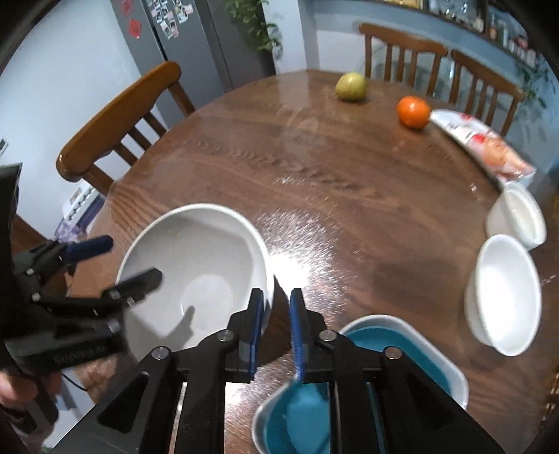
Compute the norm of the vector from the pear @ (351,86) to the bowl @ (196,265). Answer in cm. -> 37.8 centimeters
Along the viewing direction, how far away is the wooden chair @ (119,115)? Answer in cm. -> 33.4 centimeters
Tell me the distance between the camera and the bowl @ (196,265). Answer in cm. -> 19.5 centimeters
